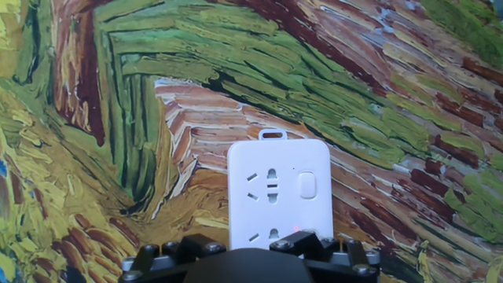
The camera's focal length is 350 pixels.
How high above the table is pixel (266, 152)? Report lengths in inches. 1.1 inches.
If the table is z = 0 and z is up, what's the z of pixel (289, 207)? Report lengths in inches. 1.1 inches.
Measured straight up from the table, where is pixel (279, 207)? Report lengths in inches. 1.1 inches.
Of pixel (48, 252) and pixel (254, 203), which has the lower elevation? Pixel (48, 252).
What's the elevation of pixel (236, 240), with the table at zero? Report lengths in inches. 1.2 inches.
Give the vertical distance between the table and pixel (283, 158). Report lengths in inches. 1.1 inches.
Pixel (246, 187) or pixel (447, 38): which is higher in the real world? Pixel (246, 187).
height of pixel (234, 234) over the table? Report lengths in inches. 1.2 inches.
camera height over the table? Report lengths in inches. 10.6 inches.
